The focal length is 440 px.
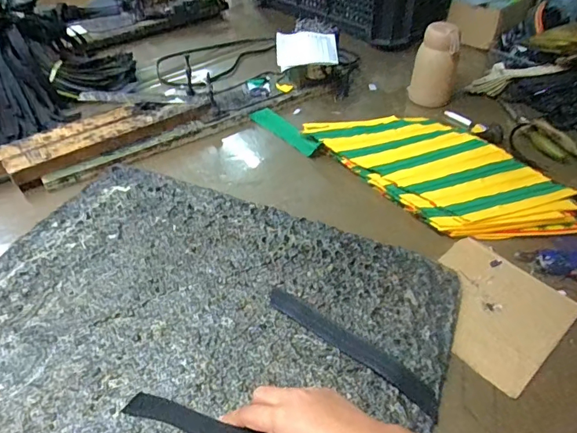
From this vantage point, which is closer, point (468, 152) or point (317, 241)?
point (317, 241)

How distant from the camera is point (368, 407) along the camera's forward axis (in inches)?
16.34

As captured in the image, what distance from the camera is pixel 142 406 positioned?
406 mm

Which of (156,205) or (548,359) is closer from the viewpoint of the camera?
(548,359)

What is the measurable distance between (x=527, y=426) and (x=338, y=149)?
451 millimetres

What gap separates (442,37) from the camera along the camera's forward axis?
2.459ft

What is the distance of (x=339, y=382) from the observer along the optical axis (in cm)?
43.3

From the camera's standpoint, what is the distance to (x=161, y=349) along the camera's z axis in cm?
45.7

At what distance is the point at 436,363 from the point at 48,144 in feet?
2.03

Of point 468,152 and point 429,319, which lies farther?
point 468,152

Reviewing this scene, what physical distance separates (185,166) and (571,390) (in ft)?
1.91

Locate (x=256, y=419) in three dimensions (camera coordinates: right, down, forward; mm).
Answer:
(-25, 165, 355)

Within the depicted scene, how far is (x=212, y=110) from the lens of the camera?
76.3 cm

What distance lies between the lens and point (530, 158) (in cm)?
74.4

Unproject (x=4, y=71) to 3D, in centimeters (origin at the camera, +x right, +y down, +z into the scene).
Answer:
(-47.5, -24.2, 74.9)

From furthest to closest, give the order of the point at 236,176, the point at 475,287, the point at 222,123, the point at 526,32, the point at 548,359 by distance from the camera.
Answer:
the point at 526,32
the point at 222,123
the point at 236,176
the point at 475,287
the point at 548,359

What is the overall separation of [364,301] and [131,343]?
25.6 centimetres

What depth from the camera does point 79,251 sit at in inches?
21.97

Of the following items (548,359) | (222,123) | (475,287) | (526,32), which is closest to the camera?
(548,359)

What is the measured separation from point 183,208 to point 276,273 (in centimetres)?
17.5

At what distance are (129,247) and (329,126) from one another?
1.234 feet

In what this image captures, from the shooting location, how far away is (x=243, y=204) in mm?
616

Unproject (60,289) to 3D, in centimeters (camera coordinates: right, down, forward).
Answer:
(-26.4, 8.5, 51.5)
